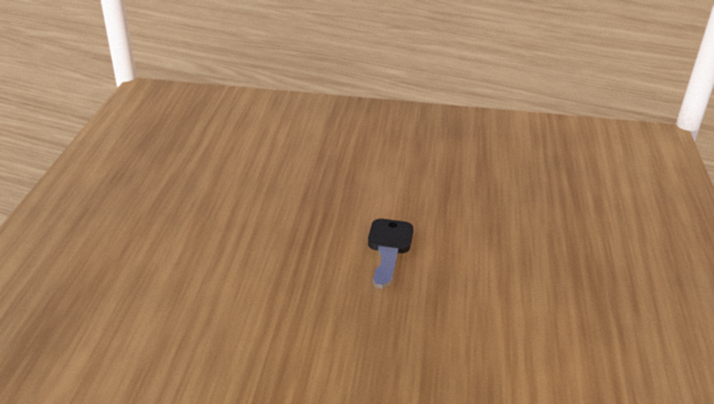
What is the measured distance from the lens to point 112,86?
2.686m

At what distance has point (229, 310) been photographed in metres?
0.283

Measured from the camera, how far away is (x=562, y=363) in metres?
0.266

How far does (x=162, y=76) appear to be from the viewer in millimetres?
2756

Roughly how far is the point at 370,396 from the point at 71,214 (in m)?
0.161

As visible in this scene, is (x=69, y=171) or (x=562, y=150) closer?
(x=69, y=171)

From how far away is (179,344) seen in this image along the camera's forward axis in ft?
0.884

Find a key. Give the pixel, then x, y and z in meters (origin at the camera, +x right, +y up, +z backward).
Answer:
(388, 247), at (0.013, -0.019, -0.311)

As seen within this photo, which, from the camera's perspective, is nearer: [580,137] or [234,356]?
[234,356]

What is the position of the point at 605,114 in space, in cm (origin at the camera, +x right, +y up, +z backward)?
(86.0, 30.4, -260.1)

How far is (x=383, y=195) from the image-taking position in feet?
1.132

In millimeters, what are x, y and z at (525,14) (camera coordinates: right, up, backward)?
(738, 820, -3293)

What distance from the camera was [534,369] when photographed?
0.263m

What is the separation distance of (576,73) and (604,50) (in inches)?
10.63

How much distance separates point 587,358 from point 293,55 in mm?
2745

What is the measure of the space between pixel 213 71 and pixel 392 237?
2584mm

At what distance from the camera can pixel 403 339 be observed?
274mm

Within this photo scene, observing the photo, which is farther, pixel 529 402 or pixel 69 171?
pixel 69 171
